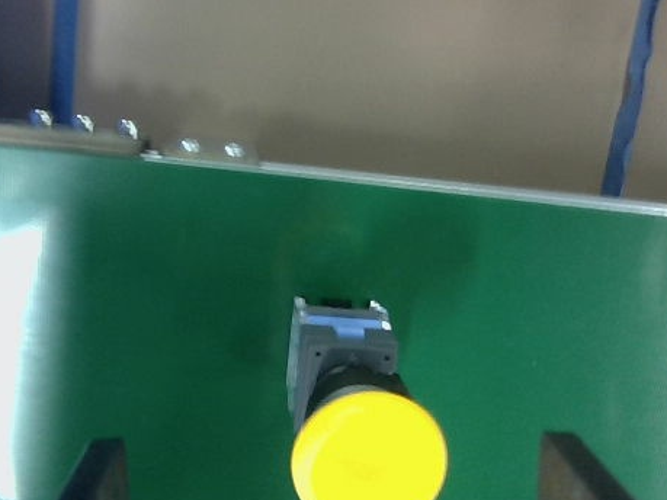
Prompt: How big is the sideways gap from the hand to the yellow cap, and which way in mm? A rough figure will do.
Response: 11 mm right

Prompt: Looking down the gripper's axis, how far ahead of the tips is the yellow cap in mm? A rough figure will do.
Response: around 7 mm

